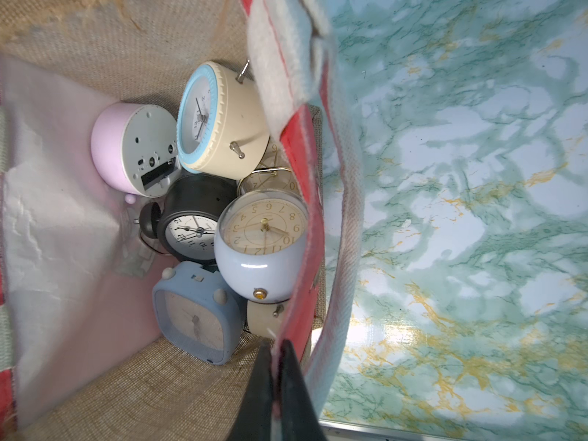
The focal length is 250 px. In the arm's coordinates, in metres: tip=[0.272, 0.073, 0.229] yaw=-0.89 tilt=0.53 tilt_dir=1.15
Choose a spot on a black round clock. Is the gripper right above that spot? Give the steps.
Black round clock: at (199, 195)
Going straight down, the gripper lands at: (308, 261)
Error right in the picture: about -0.096 m
Error up in the picture: about 0.070 m
Picture right, in the arm's axes = (cos(yaw), sin(yaw)) = (cos(-0.89), sin(-0.89)) = (0.629, -0.777)
Picture up, in the arm's axes = (-sin(yaw), cos(yaw)) = (0.777, 0.629)
Move = error right * picture right + error up * picture up = -0.096 * (0.629, -0.777) + 0.070 * (0.777, 0.629) = (-0.006, 0.119) m
Goal = tip + move = (0.272, 0.073) + (-0.006, 0.119) = (0.266, 0.192) m
Distance to move = sqrt((-0.006)^2 + 0.119^2) = 0.119 m
Lined up (within 0.02 m)? 0.119 >= 0.02, so no
